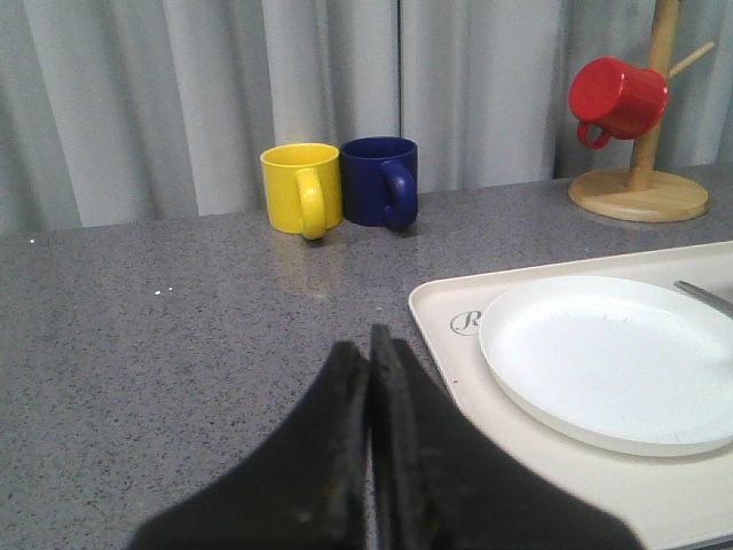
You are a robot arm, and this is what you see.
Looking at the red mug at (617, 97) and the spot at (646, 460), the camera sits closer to the spot at (646, 460).
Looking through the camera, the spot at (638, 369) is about 39.1 centimeters away.
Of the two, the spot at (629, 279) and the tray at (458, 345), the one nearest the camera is the tray at (458, 345).
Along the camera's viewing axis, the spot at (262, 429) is 36.1 centimeters out.
